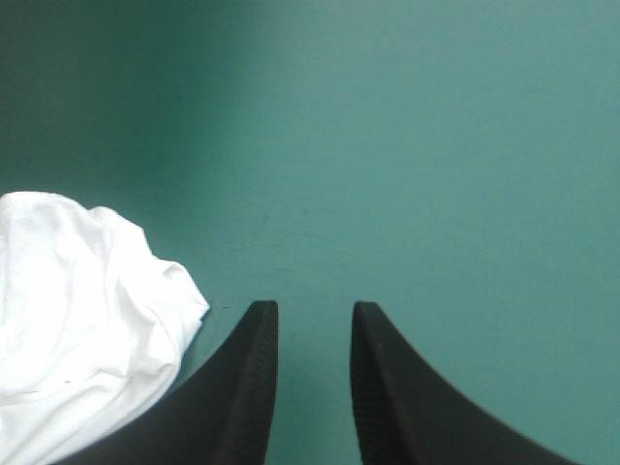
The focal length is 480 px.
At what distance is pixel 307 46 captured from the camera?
0.477 meters

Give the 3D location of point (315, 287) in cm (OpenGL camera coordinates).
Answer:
(0.5, -6.5, -40.5)

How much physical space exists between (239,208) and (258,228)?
0.024 metres

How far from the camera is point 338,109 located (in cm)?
45.8

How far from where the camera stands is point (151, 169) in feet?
1.404

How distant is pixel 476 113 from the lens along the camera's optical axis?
465mm

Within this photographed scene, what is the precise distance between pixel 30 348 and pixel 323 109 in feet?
1.042

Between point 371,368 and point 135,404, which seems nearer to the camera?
point 371,368

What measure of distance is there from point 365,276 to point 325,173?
0.328ft

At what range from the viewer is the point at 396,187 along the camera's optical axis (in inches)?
17.19

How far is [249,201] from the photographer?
42.4 centimetres

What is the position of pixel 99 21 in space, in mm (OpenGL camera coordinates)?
(-205, 184, -473)

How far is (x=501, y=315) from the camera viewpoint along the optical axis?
0.405 m

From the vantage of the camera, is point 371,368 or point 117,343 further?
point 117,343

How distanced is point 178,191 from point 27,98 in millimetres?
168

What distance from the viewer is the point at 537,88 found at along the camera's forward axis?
1.565ft

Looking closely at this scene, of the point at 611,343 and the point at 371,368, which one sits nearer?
the point at 371,368

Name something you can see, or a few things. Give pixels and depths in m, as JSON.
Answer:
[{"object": "T-shirt", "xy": [78, 310], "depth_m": 0.387}]
